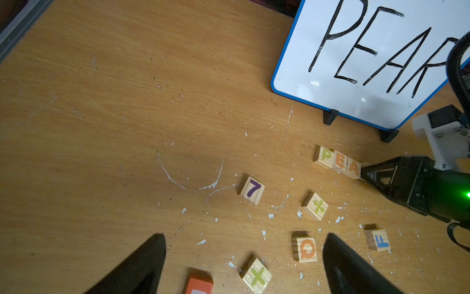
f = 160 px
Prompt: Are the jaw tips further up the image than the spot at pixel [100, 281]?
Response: Yes

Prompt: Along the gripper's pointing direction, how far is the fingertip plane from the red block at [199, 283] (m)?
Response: Approximately 0.04 m

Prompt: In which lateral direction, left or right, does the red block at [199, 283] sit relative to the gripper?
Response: Left

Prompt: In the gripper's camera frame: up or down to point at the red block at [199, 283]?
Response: Down

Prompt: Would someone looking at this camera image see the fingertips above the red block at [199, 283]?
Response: Yes

